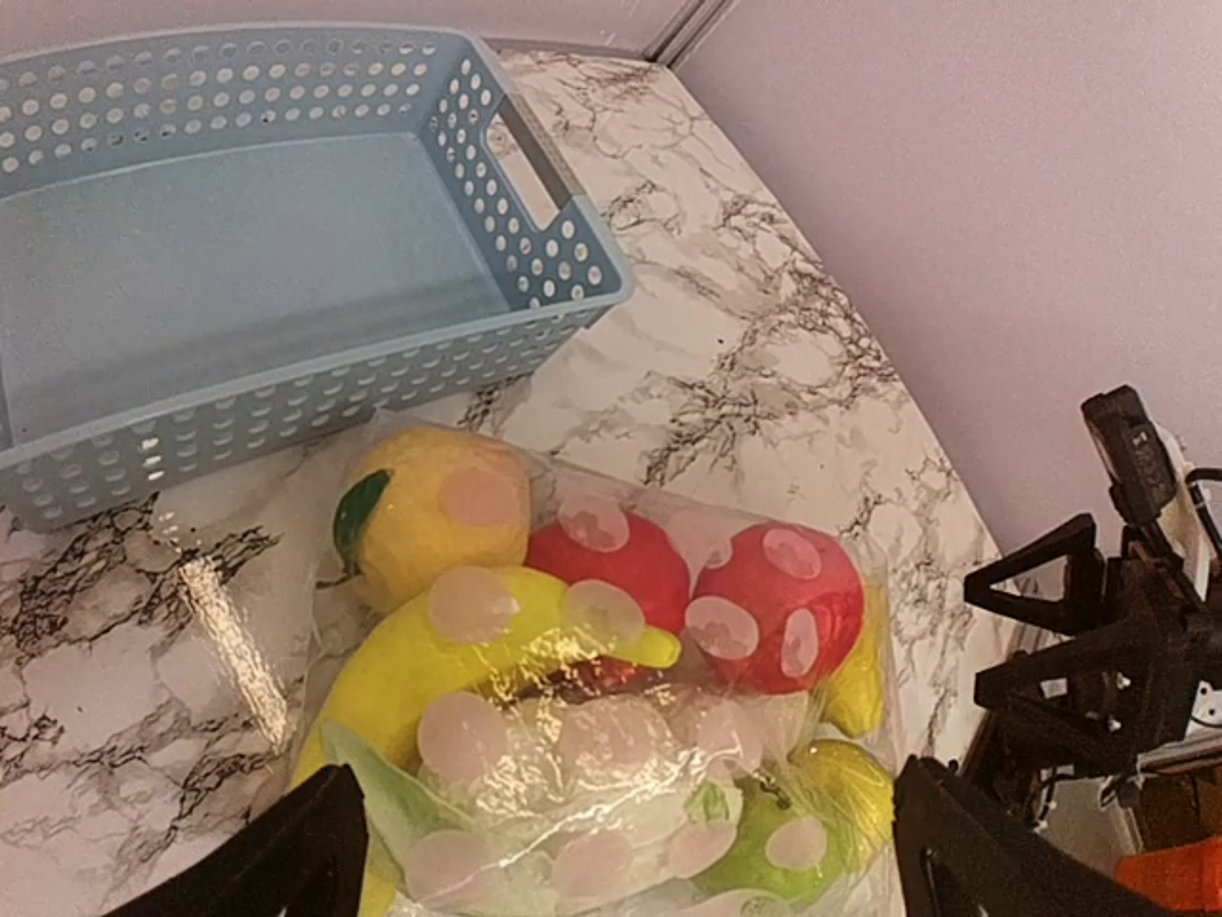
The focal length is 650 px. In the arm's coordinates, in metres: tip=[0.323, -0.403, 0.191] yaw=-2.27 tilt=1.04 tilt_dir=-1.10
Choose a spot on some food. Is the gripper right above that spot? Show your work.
Food: at (774, 612)
Where the gripper would land: (460, 799)
Gap right in the picture: about 0.105 m
Gap up in the picture: about 0.065 m
Picture right, in the arm's axes = (cos(yaw), sin(yaw)) = (cos(-2.27), sin(-2.27)) = (-0.644, -0.765)
Picture up, in the arm's axes = (-sin(yaw), cos(yaw)) = (0.765, -0.644)
Move = gap right * picture right + gap up * picture up = 0.105 * (-0.644, -0.765) + 0.065 * (0.765, -0.644) = (-0.018, -0.122) m
New position = tip + move = (0.323, -0.403) + (-0.018, -0.122) = (0.305, -0.525) m
Distance to move = sqrt((-0.018)^2 + (-0.122)^2) = 0.123 m
Lined up (within 0.02 m)? 0.123 >= 0.02, so no
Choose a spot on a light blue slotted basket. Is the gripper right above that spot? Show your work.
Light blue slotted basket: at (270, 234)
Where the gripper would land: (460, 799)
Gap right in the picture: about -0.110 m
Gap up in the picture: about 0.255 m
Picture right, in the arm's axes = (cos(yaw), sin(yaw)) = (cos(-2.27), sin(-2.27)) = (-0.644, -0.765)
Picture up, in the arm's axes = (-sin(yaw), cos(yaw)) = (0.765, -0.644)
Move = gap right * picture right + gap up * picture up = -0.110 * (-0.644, -0.765) + 0.255 * (0.765, -0.644) = (0.266, -0.080) m
New position = tip + move = (0.323, -0.403) + (0.266, -0.080) = (0.589, -0.483) m
Distance to move = sqrt(0.266^2 + (-0.080)^2) = 0.278 m
Lined up (within 0.02 m)? 0.278 >= 0.02, so no
